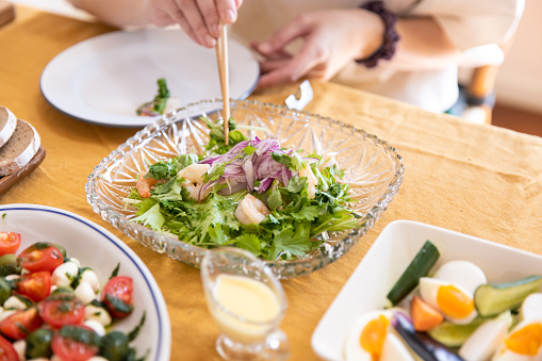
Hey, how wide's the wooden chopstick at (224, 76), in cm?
The breadth of the wooden chopstick at (224, 76) is about 0.8 cm.
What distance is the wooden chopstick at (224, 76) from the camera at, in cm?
Measured from the camera, the wooden chopstick at (224, 76) is 70.7 cm away.
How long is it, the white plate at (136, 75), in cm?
Along its longest axis, the white plate at (136, 75) measures 23.2 cm.
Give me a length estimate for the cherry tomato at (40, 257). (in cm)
The longest side of the cherry tomato at (40, 257) is approximately 3.2 cm.
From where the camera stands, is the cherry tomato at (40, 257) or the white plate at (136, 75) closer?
Out of the cherry tomato at (40, 257) and the white plate at (136, 75), closest to the camera is the cherry tomato.
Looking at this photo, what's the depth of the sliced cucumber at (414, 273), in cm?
The camera sees the sliced cucumber at (414, 273) at a depth of 56.7 cm.
